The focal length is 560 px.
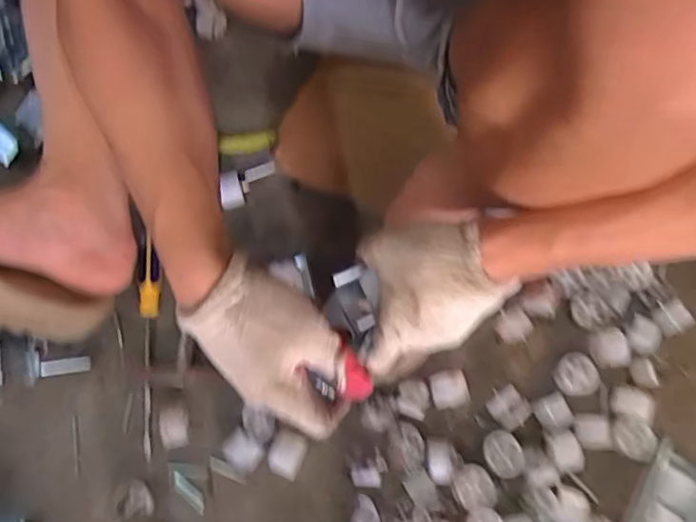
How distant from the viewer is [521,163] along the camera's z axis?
1.019ft

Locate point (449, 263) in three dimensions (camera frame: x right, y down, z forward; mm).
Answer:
(67, 2, 366)

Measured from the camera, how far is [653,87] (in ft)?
0.668

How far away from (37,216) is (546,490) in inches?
21.01

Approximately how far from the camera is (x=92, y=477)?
53.5 centimetres

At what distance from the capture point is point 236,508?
21.03 inches

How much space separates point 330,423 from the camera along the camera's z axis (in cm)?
39.2

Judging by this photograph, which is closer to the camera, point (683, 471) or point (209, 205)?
point (209, 205)

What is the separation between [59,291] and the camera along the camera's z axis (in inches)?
20.46

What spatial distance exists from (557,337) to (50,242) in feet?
1.672

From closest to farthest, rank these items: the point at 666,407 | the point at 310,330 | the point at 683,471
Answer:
the point at 310,330 < the point at 683,471 < the point at 666,407

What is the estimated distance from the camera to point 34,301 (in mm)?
518

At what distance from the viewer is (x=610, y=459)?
1.788ft

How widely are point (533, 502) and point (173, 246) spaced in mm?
406

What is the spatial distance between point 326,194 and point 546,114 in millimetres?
391

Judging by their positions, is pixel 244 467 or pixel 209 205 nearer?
pixel 209 205

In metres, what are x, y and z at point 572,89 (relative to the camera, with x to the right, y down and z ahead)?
(0.094, -0.072, 0.233)

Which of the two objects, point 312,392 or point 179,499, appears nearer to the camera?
point 312,392

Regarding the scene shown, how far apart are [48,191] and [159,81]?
0.219m

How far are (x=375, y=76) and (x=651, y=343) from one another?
0.414 meters

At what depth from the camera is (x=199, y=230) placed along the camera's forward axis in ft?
1.138

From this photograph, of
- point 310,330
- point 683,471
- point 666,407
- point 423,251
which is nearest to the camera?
point 310,330

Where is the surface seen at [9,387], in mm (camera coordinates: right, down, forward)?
(-338, 126, 557)
